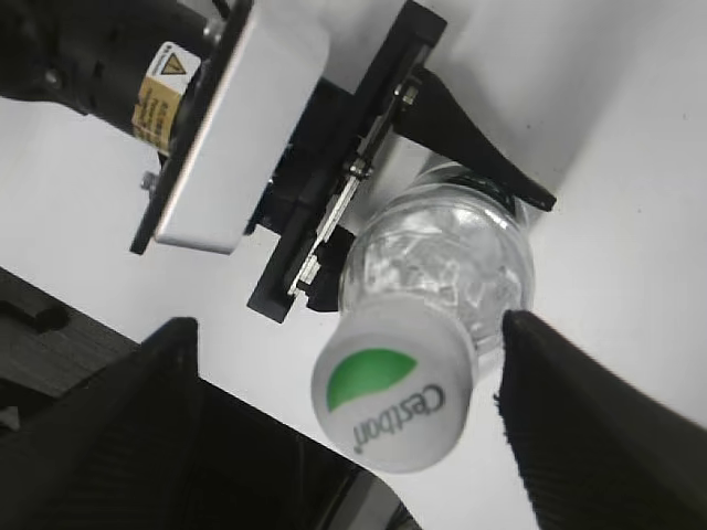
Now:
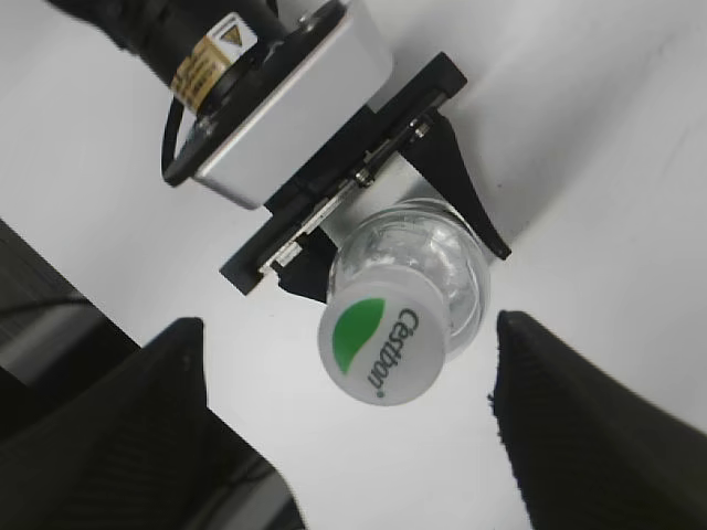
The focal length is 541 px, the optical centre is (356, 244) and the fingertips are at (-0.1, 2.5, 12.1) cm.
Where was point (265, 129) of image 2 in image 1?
[207, 169]
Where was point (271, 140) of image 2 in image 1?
[218, 178]
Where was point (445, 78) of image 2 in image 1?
[421, 28]
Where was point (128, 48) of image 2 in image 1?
[87, 112]
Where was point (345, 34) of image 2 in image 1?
[255, 33]
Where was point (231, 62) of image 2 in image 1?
[181, 93]
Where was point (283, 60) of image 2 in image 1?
[205, 83]
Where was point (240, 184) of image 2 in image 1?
[202, 233]
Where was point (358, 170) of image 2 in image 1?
[351, 163]
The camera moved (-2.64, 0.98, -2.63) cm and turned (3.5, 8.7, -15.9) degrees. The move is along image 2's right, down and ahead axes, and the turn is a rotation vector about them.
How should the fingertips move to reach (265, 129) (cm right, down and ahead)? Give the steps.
Match in image 1: (207, 169)
Lens distortion: small
Without the rotation = (207, 169) rotated by (-3.5, -8.7, 15.9) degrees = (140, 148)
Disparity in x = 140 − 265 = -125 px
Pixels from centre = 140 − 356 = -216 px
Depth = (focal length × move right − pixels from centre × move ahead) ÷ disparity = (541 × (-2.64) − (-216) × (-2.63)) ÷ (-125) = (-1428.24 − 568.08) ÷ (-125) = -1996.32 ÷ (-125) = 16.0 cm
Right of the camera = (x − centre x) × depth ÷ focal length = (265 − 356) × 16.0 ÷ 541 = -2.7 cm
Down from the camera = (y − centre y) × depth ÷ focal length = (129 − 244) × 16.0 ÷ 541 = -3.4 cm
Offset = (right, down, depth) − fingertips = (-2.7, -3.4, 16.0) − (-0.1, 2.5, 12.1) = (-2.6, -5.9, 3.9) cm
Would the fingertips close on that exact spot? no
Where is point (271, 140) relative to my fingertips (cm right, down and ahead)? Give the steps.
Match in image 1: (218, 178)
Lens distortion: small
Without the rotation = (218, 178) rotated by (-3.5, -8.7, 15.9) degrees = (149, 160)
Disparity in x = 149 − 271 = -122 px
Pixels from centre = 149 − 356 = -207 px
Depth = (focal length × move right − pixels from centre × move ahead) ÷ disparity = (541 × (-2.64) − (-207) × (-2.63)) ÷ (-122) = (-1428.24 − 544.41) ÷ (-122) = -1972.65 ÷ (-122) = 16.2 cm
Right of the camera = (x − centre x) × depth ÷ focal length = (271 − 356) × 16.2 ÷ 541 = -2.5 cm
Down from the camera = (y − centre y) × depth ÷ focal length = (140 − 244) × 16.2 ÷ 541 = -3.1 cm
Offset = (right, down, depth) − fingertips = (-2.5, -3.1, 16.2) − (-0.1, 2.5, 12.1) = (-2.4, -5.6, 4.1) cm
Would the fingertips close on that exact spot? no
